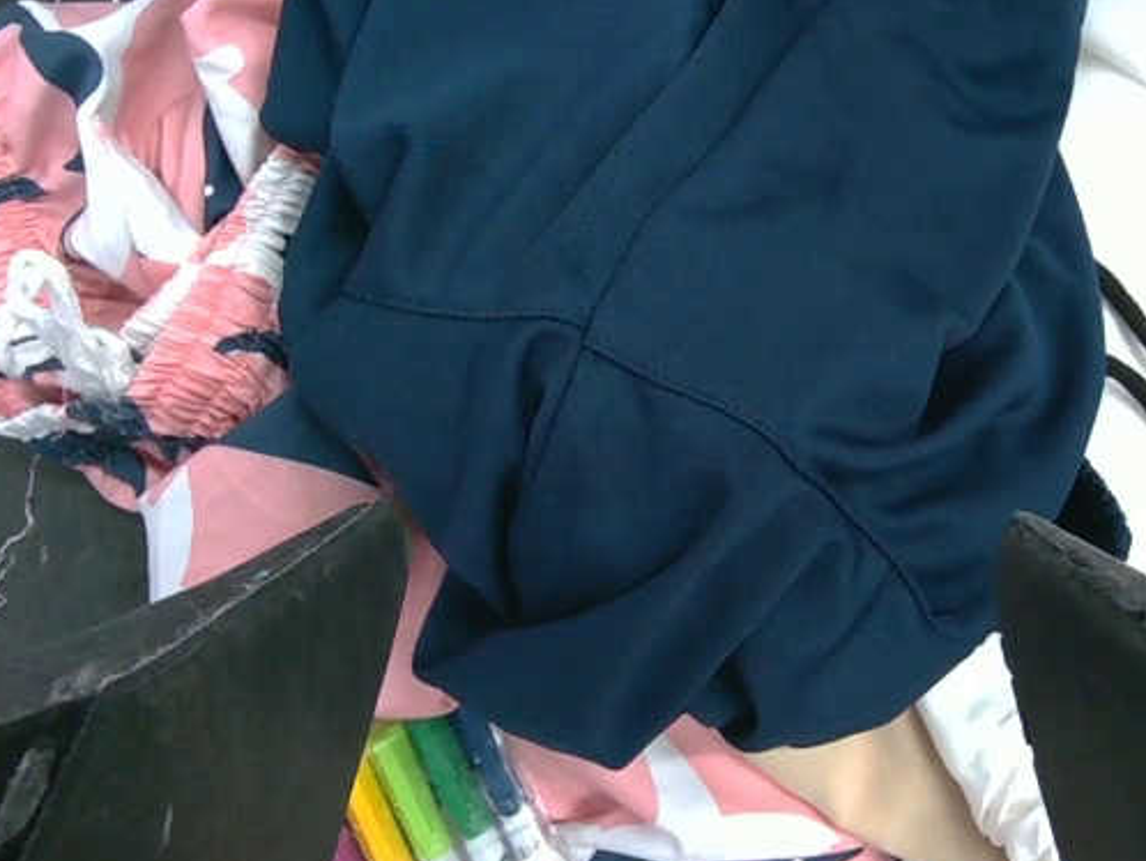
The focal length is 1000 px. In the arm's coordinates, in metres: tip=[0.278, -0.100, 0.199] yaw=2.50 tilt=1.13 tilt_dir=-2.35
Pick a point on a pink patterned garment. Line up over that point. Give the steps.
Pink patterned garment: pixel (104, 192)
Where the gripper would land: (605, 562)
Error right in the picture ≈ -0.124 m
Error up in the picture ≈ 0.098 m
Picture right, in the arm's axes = (cos(yaw), sin(yaw)) = (cos(2.50), sin(2.50)) = (-0.801, 0.598)
Picture up, in the arm's axes = (-sin(yaw), cos(yaw)) = (-0.598, -0.801)
Move = error right × picture right + error up × picture up = -0.124 × (-0.801, 0.598) + 0.098 × (-0.598, -0.801) = (0.041, -0.153) m
Goal = tip + move = (0.278, -0.100) + (0.041, -0.153) = (0.319, -0.253) m
Distance to move = √(0.041² + (-0.153)²) = 0.158 m
Lined up before moving (within 0.02 m)? 0.158 ≥ 0.02, so no
